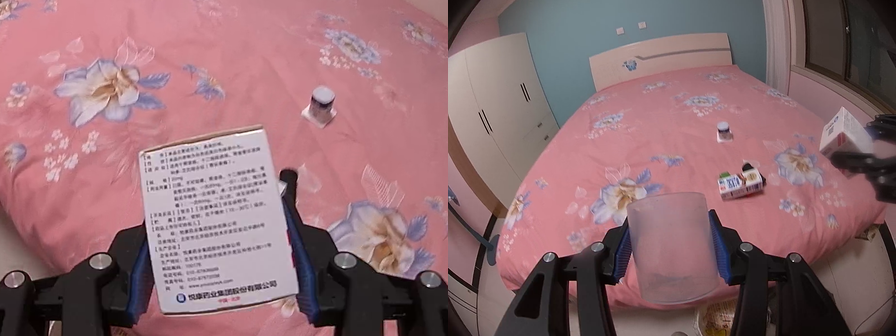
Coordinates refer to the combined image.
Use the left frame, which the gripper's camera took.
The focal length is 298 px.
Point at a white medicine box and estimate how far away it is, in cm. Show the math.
Location: (212, 222)
Edges: (147, 235), (284, 210)
Size in pixels = sqrt((284 - 147)**2 + (235 - 210)**2) = 139 px
Physical size ~ 4.3 cm
Depth = focal length * physical size / size in pixels = 298 * 4.3 / 139 = 9.2 cm
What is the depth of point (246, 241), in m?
0.085
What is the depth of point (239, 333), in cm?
32.6
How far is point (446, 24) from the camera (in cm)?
152.0
